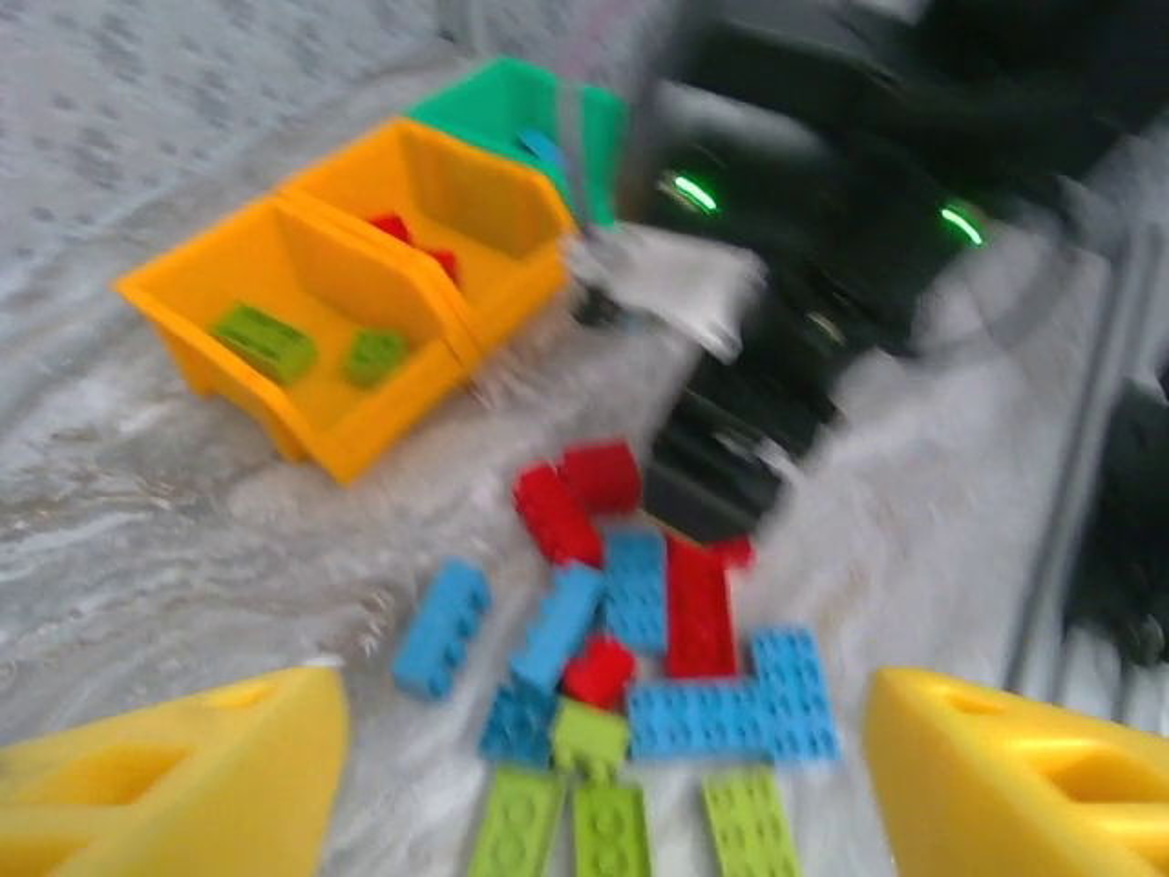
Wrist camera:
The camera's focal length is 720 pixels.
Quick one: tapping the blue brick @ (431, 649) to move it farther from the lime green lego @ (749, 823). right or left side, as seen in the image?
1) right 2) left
1) right
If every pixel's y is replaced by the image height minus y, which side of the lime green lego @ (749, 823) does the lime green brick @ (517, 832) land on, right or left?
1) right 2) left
2) left
